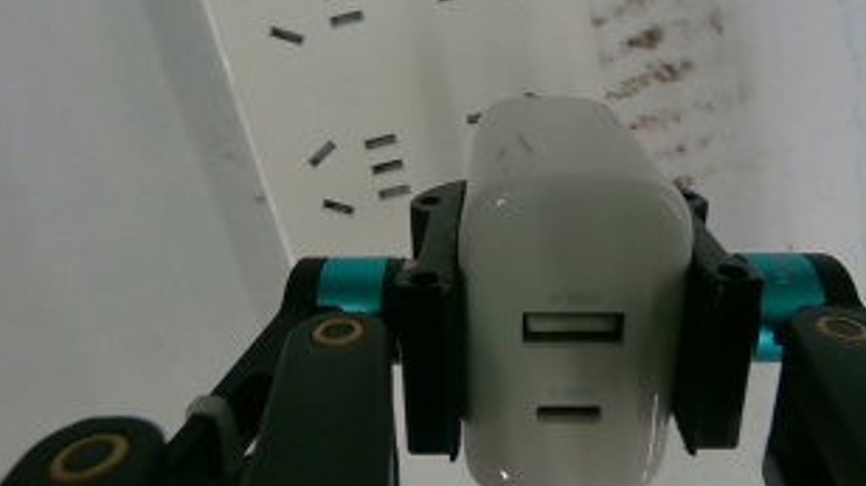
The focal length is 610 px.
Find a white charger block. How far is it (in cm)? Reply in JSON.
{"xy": [572, 293], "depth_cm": 8.1}
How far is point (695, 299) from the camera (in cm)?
8.2
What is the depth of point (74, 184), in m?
0.171
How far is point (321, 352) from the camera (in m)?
0.068
